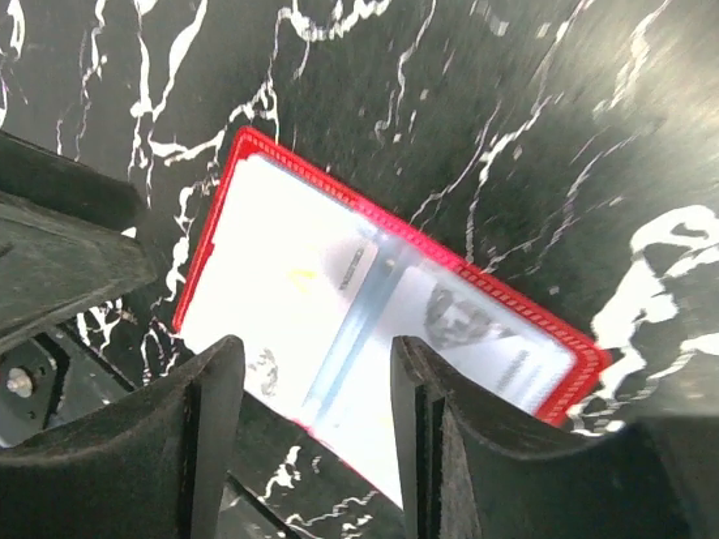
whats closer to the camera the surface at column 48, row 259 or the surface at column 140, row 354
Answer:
The surface at column 48, row 259.
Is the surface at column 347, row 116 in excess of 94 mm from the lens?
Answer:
Yes.
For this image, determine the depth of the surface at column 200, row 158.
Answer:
Roughly 219 mm.
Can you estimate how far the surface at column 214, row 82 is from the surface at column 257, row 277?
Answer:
Roughly 80 mm.
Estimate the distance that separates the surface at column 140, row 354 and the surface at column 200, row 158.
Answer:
Roughly 113 mm.
